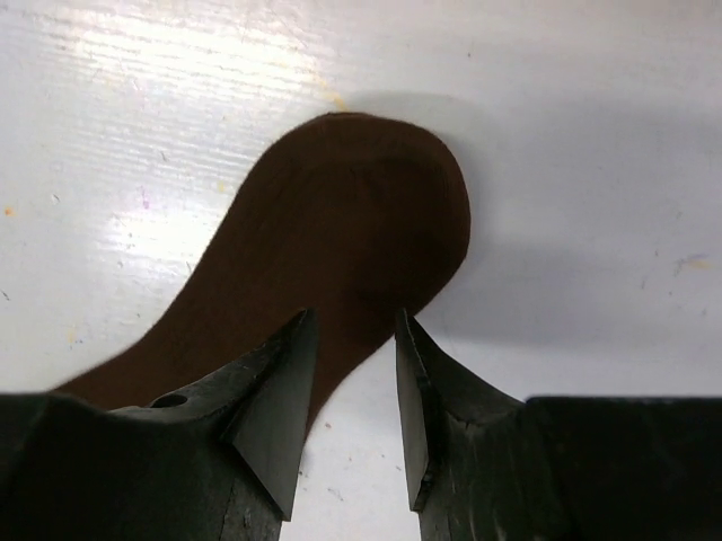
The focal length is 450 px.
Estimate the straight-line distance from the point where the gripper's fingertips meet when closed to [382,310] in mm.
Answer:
30

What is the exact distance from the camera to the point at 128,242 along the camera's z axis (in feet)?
0.586

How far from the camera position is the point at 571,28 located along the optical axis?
5.70 inches

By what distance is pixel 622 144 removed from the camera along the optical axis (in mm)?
156

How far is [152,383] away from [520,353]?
160 millimetres

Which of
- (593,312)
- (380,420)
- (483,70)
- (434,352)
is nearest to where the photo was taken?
(434,352)

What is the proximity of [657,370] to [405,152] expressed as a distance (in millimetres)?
139

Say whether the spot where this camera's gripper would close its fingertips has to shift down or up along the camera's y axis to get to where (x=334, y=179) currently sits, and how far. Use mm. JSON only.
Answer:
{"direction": "up", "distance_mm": 50}

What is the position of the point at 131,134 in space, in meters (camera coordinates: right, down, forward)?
(-0.089, -0.050, 0.165)

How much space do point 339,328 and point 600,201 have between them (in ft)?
0.365

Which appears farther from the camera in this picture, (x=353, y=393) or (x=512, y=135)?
(x=353, y=393)

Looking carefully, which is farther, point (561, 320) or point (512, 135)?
point (561, 320)

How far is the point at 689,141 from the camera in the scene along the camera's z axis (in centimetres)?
15.4

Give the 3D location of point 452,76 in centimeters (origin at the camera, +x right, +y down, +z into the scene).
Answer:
(2.8, -6.6, 15.2)

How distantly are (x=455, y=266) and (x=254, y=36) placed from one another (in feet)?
0.357

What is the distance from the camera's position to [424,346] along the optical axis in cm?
10.9

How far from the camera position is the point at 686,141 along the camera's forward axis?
0.154 metres

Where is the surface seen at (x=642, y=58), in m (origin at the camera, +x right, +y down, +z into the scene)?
(0.091, -0.070, 0.146)

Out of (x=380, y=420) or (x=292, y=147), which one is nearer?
(x=292, y=147)

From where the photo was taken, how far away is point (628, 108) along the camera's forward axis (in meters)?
0.152

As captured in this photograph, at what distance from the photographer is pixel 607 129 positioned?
6.07 inches

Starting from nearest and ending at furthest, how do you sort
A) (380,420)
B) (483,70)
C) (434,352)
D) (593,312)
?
(434,352), (483,70), (593,312), (380,420)

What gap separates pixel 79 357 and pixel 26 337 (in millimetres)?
25

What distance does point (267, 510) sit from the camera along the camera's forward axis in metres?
0.089

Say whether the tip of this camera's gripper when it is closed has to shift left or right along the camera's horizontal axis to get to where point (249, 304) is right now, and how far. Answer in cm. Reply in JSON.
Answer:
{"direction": "left", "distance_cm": 4.3}

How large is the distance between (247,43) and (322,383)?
13.6 cm

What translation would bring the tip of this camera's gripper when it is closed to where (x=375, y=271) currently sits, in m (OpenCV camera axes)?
(0.007, -0.017, 0.022)
